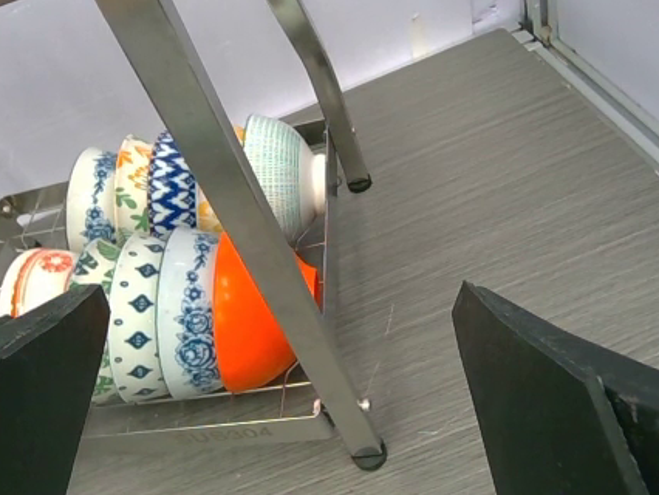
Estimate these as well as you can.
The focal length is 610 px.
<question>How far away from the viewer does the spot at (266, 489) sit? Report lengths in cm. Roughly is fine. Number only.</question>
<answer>41</answer>
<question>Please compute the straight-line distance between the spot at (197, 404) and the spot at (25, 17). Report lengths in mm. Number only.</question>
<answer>412</answer>
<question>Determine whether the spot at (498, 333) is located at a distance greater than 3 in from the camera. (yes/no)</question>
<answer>Yes</answer>
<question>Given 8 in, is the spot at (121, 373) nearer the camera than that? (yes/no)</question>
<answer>No</answer>
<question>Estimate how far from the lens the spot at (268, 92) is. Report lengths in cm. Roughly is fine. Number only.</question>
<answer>69</answer>
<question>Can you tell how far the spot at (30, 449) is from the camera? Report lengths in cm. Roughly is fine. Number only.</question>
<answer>11</answer>
